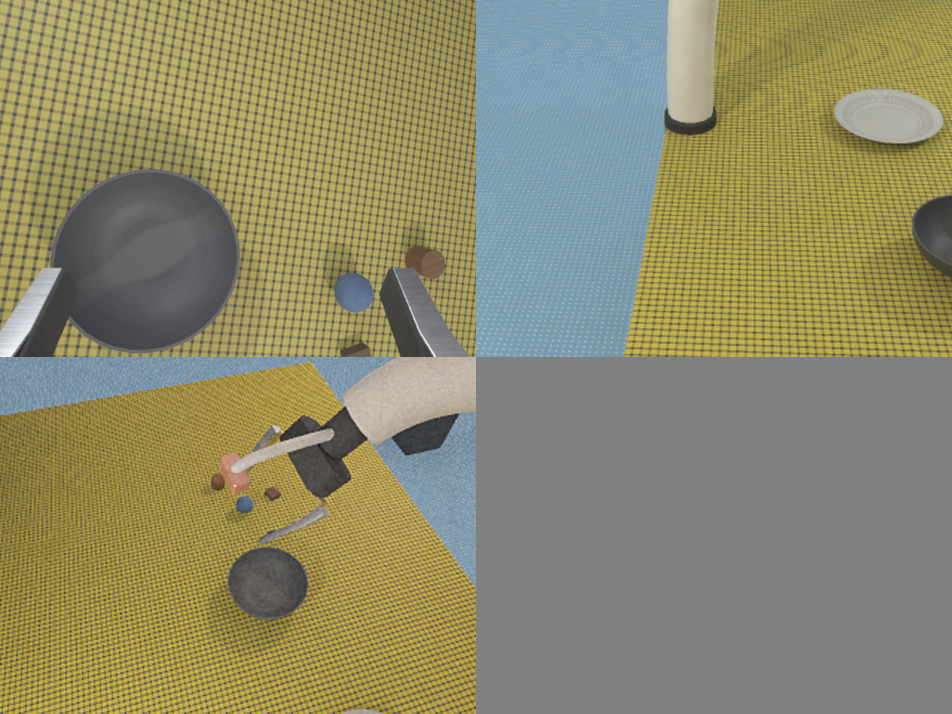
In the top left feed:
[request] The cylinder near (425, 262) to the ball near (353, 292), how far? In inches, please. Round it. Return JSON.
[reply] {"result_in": 4}
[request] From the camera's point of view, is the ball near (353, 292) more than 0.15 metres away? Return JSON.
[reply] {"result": true}
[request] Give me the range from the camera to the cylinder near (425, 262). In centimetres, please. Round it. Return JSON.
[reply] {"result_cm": 42}
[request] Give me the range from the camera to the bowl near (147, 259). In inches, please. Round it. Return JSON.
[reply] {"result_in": 14}
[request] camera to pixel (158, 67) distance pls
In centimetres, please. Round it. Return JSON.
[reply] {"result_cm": 37}
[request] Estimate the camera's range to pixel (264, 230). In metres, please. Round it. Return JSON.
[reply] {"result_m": 0.40}
